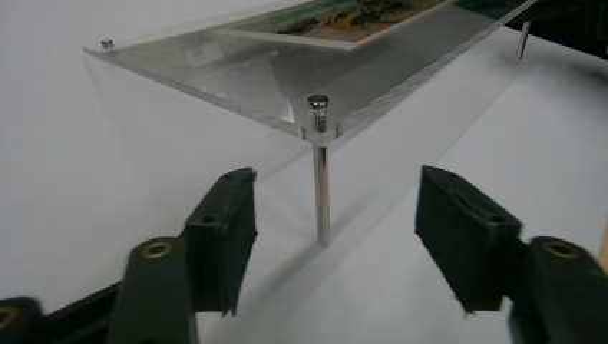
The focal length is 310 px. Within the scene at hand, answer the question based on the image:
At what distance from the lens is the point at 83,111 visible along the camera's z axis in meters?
0.203

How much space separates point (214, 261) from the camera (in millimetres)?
68

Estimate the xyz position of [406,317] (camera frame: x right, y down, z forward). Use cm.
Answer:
(4.3, 6.1, 13.0)

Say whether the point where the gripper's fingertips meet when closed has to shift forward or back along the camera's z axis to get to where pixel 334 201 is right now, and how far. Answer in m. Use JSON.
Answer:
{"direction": "forward", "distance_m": 0.054}

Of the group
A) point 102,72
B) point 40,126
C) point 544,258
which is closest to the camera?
point 544,258

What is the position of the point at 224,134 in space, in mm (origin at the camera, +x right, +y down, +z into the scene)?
(-51, -24, 198)

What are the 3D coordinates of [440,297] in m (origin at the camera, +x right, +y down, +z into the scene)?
(0.060, 0.055, 0.136)

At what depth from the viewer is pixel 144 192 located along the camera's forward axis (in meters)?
0.161

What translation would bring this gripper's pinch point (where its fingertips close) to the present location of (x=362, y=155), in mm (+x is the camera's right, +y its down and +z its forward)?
(26, -18, 81)

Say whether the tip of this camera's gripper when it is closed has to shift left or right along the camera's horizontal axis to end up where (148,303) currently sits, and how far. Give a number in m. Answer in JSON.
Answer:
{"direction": "left", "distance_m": 0.035}

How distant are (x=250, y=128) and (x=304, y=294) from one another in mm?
114

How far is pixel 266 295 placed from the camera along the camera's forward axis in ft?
0.426

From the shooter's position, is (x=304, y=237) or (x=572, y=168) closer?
(x=304, y=237)

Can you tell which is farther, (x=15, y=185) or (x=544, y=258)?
(x=15, y=185)

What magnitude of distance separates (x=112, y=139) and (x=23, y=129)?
2.13 inches

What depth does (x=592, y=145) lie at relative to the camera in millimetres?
217

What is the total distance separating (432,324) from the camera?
0.129 meters

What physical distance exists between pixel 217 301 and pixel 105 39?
29.4 cm

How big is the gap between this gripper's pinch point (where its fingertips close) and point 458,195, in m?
0.045

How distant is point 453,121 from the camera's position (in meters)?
0.228

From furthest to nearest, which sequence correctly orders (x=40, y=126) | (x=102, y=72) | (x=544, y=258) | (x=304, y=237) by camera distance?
(x=102, y=72)
(x=40, y=126)
(x=304, y=237)
(x=544, y=258)

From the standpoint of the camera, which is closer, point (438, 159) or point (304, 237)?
point (304, 237)

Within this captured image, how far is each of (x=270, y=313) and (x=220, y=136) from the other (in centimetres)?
11.3

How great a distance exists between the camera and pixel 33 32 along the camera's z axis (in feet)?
0.886

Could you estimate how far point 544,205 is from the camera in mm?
175

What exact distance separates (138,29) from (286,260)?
27.3cm

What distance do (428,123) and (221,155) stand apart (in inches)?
5.72
